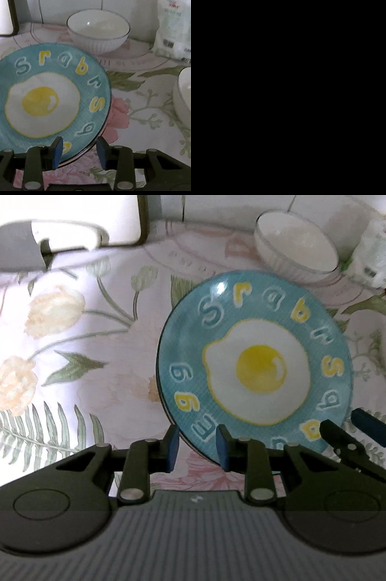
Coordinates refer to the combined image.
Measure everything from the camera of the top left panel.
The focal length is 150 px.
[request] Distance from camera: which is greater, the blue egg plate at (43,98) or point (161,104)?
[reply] point (161,104)
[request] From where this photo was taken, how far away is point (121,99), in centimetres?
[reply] 25.4 centimetres
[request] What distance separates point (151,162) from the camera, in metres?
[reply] 0.074 metres
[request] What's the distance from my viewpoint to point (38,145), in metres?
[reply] 0.177 metres
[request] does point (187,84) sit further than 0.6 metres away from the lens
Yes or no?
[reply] no
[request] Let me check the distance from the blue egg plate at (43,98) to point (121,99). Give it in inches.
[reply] 4.9 inches
